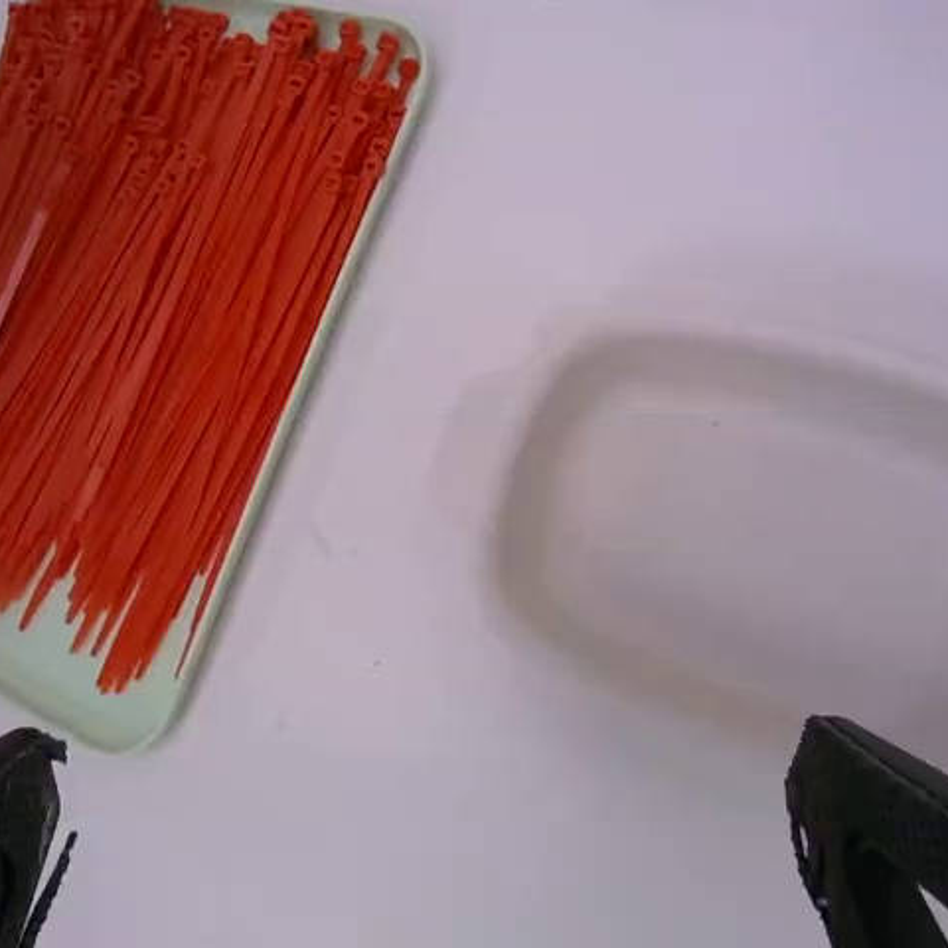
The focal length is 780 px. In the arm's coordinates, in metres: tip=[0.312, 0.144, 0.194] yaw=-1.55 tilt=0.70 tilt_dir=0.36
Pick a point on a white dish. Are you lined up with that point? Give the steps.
White dish: pixel (777, 524)
Going straight down, the gripper lands at: (586, 678)
Gap right in the picture ≈ 0.075 m
Gap up in the picture ≈ 0.057 m
Picture right, in the arm's axes = (cos(yaw), sin(yaw)) = (cos(-1.55), sin(-1.55)) = (0.021, -1.000)
Picture up, in the arm's axes = (-sin(yaw), cos(yaw)) = (1.000, 0.021)
Move = gap right * picture right + gap up * picture up = 0.075 * (0.021, -1.000) + 0.057 * (1.000, 0.021) = (0.059, -0.074) m
Target = tip + move = (0.312, 0.144) + (0.059, -0.074) = (0.371, 0.070) m
Distance to move = sqrt(0.059^2 + (-0.074)^2) = 0.095 m
Lined up (within 0.02 m)? 0.095 >= 0.02, so no
